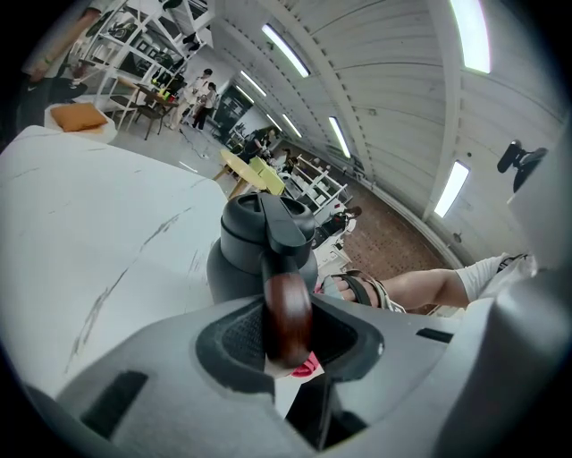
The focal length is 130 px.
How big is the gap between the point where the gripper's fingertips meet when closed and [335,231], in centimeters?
234.1

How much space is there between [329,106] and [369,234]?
349.4 cm

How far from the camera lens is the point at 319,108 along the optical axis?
301.7 centimetres

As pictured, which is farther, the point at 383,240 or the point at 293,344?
the point at 383,240

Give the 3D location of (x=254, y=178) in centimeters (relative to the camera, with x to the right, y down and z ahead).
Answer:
(-33.4, -51.2, 135.1)

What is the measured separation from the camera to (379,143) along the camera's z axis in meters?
2.328

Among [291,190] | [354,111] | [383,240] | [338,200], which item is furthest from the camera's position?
[291,190]

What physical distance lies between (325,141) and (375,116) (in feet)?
9.756

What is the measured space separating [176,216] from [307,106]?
4.892m

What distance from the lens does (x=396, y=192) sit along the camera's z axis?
313.1 cm

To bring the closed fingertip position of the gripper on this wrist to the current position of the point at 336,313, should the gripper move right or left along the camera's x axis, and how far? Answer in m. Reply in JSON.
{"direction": "right", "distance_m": 0.024}

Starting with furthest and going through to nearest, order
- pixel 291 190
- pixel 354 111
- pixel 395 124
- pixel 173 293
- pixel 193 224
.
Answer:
pixel 291 190, pixel 354 111, pixel 395 124, pixel 193 224, pixel 173 293

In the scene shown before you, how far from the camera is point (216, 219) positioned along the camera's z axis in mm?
388

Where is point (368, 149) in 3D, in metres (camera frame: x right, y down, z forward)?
(2.110, -1.982, 2.861)

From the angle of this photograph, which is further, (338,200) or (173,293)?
(338,200)

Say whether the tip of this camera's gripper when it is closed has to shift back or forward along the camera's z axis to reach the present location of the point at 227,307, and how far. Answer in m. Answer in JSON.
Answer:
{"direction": "back", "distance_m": 0.032}

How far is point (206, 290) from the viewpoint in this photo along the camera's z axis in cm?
22.2

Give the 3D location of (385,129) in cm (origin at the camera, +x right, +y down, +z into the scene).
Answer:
(185.1, -182.6, 183.9)

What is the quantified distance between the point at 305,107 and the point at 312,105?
465mm

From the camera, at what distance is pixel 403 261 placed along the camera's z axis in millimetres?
2596

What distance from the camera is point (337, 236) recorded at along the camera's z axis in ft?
7.439

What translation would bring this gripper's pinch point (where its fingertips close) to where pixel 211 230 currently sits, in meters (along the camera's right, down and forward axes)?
(-0.212, -0.045, 0.232)

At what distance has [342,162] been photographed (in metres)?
4.190

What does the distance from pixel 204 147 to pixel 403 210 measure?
543.5 cm

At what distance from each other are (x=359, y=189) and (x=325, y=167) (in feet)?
4.950

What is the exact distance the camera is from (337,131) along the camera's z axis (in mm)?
2724

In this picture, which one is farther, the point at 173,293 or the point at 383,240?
the point at 383,240
